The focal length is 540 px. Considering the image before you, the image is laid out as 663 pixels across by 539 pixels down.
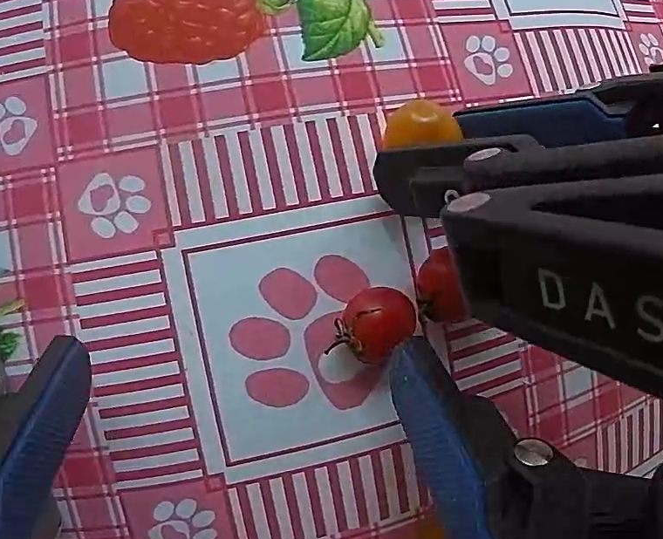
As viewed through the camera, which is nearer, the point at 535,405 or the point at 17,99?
the point at 17,99

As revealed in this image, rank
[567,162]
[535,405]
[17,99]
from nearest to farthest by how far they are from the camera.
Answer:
[567,162]
[17,99]
[535,405]

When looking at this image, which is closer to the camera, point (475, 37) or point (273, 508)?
point (273, 508)

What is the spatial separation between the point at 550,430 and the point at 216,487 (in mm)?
111

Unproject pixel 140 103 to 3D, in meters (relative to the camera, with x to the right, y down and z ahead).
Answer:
(-0.053, -0.047, 0.140)

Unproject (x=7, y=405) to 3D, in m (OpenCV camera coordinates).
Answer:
(-0.054, 0.025, 0.079)

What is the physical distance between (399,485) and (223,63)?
0.452ft

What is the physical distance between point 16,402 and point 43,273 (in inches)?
2.40

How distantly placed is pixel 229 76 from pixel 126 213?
5.0 cm

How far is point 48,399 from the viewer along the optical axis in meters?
0.084

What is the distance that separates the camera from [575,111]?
12.3 cm

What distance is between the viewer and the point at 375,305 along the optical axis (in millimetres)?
141

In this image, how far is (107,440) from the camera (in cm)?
13.5

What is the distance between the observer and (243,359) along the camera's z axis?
0.479 feet

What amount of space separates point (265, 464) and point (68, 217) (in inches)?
3.50

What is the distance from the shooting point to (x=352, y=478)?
15.3 centimetres

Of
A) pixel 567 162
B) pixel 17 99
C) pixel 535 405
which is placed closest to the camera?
pixel 567 162

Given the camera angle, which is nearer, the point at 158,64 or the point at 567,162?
the point at 567,162

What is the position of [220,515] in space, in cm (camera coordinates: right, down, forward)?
(-2.9, 7.2, 14.2)

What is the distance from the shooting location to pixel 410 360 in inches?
4.41

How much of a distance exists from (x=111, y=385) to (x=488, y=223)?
0.359ft

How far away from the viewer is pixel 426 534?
0.158 meters

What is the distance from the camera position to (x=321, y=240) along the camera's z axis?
6.02 inches
